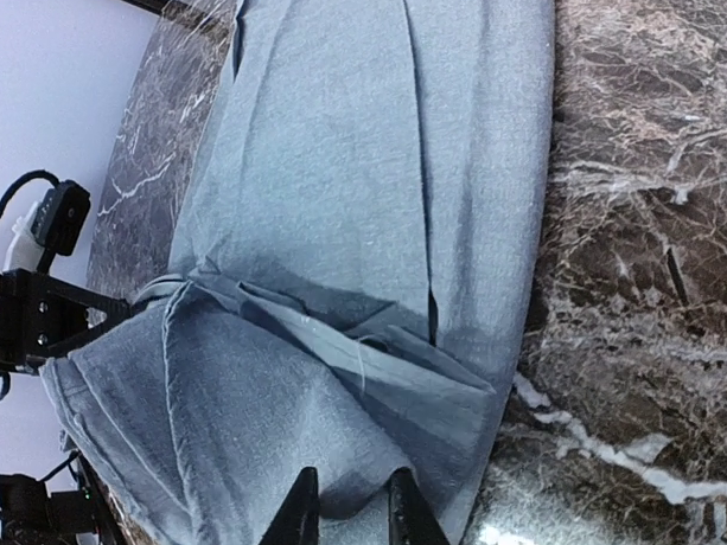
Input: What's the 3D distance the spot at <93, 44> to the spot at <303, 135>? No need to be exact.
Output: 59 cm
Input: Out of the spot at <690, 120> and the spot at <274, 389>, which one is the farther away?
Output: the spot at <274, 389>
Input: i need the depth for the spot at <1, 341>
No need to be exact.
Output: 18 cm
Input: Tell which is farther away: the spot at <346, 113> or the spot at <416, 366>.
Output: the spot at <346, 113>
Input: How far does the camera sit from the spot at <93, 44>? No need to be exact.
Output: 48 cm
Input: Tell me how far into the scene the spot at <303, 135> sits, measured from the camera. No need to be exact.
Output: 18 cm
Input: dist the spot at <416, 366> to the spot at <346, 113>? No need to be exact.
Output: 11 cm
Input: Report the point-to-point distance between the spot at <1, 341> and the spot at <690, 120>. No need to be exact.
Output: 35 cm
